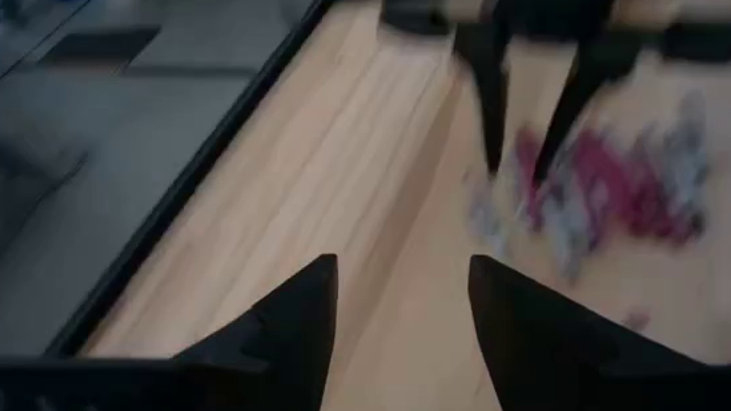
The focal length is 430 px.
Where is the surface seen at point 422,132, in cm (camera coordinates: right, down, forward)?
(5.6, -7.2, 42.4)

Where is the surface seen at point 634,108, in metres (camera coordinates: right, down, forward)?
(0.223, -0.081, 0.353)

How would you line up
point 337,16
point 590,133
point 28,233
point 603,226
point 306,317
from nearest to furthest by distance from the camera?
point 306,317, point 603,226, point 590,133, point 337,16, point 28,233

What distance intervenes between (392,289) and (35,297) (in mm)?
2102

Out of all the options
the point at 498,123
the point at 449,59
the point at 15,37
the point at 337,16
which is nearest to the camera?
the point at 498,123

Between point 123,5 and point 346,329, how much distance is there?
4.349 meters

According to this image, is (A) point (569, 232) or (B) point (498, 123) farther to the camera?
(A) point (569, 232)

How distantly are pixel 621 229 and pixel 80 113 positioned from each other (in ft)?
10.697

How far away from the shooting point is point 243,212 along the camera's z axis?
0.450 meters

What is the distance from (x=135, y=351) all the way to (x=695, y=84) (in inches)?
21.05

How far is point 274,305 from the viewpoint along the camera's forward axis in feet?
0.247

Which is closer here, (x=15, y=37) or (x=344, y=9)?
(x=344, y=9)

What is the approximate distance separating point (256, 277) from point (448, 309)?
0.587 feet

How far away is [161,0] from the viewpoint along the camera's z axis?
3.477 meters

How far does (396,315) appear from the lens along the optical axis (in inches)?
12.76

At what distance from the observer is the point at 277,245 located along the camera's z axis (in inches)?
15.98

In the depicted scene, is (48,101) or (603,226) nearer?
(603,226)

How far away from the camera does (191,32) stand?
291.7 centimetres

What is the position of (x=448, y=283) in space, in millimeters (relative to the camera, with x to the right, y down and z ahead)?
(62, 59, 323)

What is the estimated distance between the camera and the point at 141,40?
3117 mm

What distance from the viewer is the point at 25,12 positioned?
3610 mm

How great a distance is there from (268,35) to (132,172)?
3.541ft

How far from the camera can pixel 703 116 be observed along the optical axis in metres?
0.327
